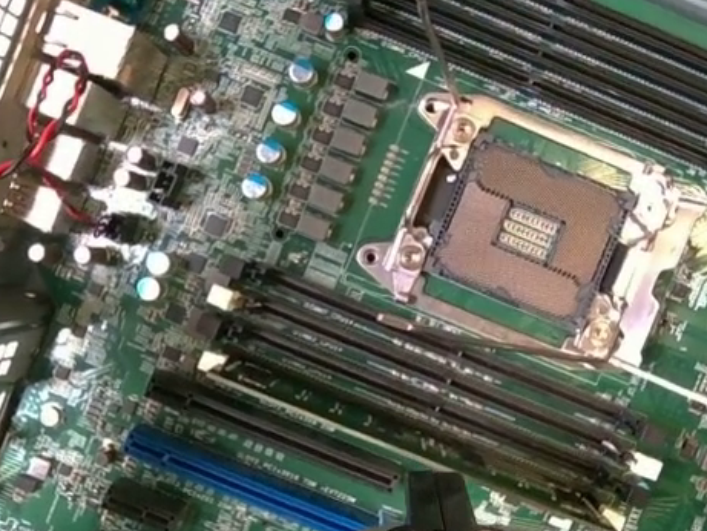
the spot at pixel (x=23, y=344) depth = 20.7 cm.
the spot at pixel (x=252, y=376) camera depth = 19.0 cm.
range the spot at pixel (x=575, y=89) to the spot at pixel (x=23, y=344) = 20.6 cm.
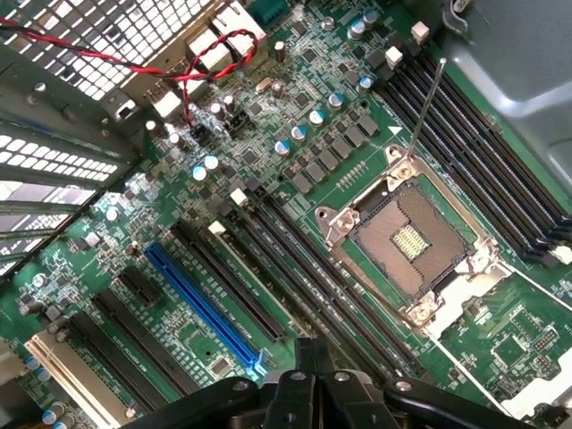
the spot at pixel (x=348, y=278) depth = 21.1 cm.
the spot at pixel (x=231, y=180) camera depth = 21.0 cm.
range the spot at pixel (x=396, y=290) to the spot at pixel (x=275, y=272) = 7.4 cm.
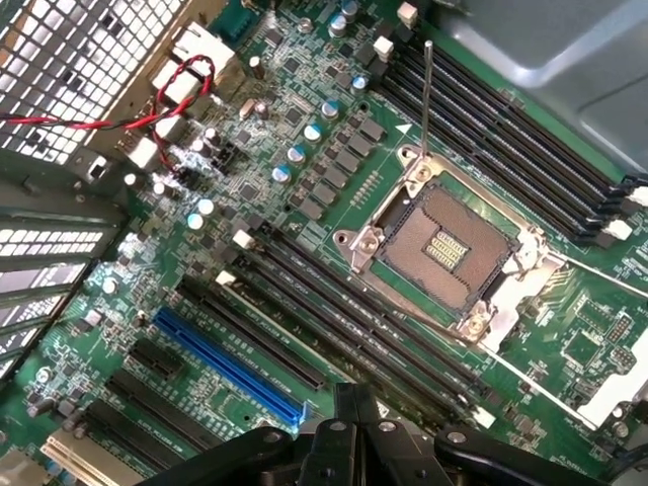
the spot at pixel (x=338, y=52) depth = 20.8 cm.
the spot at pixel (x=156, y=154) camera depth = 19.8 cm.
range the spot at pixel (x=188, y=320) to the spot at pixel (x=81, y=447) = 8.2 cm.
